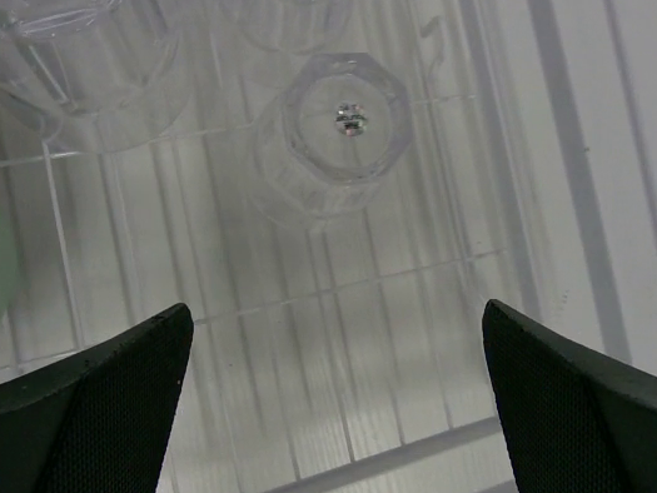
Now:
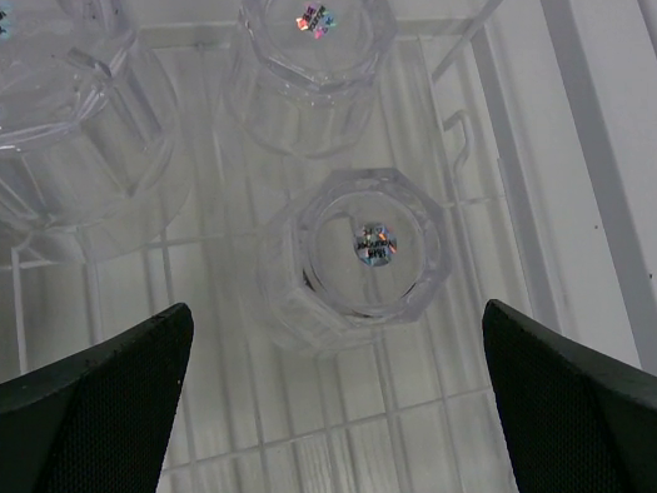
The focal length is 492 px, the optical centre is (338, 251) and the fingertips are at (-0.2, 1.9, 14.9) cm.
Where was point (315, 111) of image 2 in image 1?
[299, 8]
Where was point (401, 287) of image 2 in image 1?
[373, 152]
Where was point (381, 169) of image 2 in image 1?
[354, 54]
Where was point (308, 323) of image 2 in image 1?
[298, 187]
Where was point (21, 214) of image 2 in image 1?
[53, 97]
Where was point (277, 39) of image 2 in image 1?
out of view
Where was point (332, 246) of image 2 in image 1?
[315, 120]
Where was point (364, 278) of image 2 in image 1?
[343, 145]
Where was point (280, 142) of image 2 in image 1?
[269, 39]
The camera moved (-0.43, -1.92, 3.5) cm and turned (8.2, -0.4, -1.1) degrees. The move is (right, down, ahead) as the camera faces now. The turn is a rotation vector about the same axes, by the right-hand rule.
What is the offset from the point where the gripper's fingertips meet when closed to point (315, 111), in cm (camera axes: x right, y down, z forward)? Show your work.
In image 1: (299, 8)
Lens distortion: small, but the parallax is too slight for a reliable depth
Estimated depth ≈ 15.6 cm
Right of the camera = (x − centre x) × depth ÷ focal length = (315 − 338) × 15.6 ÷ 492 = -0.7 cm
Down from the camera = (y − centre y) × depth ÷ focal length = (111 − 251) × 15.6 ÷ 492 = -4.4 cm
Offset = (right, down, depth) − fingertips = (-0.7, -4.4, 15.6) − (-0.2, 1.9, 14.9) = (-0.5, -6.3, 0.7) cm
Is that point where the fingertips would close? no
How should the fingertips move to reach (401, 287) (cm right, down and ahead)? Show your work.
In image 1: (373, 152)
Lens distortion: small
With the camera's turn undone = (373, 152) rotated by (-8.2, 0.4, 1.1) degrees = (377, 224)
Shift in y = 224 − 287 = -63 px
Pixels from centre = 224 − 251 = -27 px
Depth = (focal length × move down − pixels from centre × move ahead) ÷ shift = (492 × (-1.92) − (-27) × 3.5) ÷ (-63) = (-944.64 − (-94.5)) ÷ (-63) = -850.14 ÷ (-63) = 13.5 cm
Right of the camera = (x − centre x) × depth ÷ focal length = (401 − 338) × 13.5 ÷ 492 = 1.7 cm
Down from the camera = (y − centre y) × depth ÷ focal length = (287 − 251) × 13.5 ÷ 492 = 1.0 cm
Offset = (right, down, depth) − fingertips = (1.7, 1.0, 13.5) − (-0.2, 1.9, 14.9) = (1.9, -0.9, -1.4) cm
Is that point where the fingertips would close? maybe
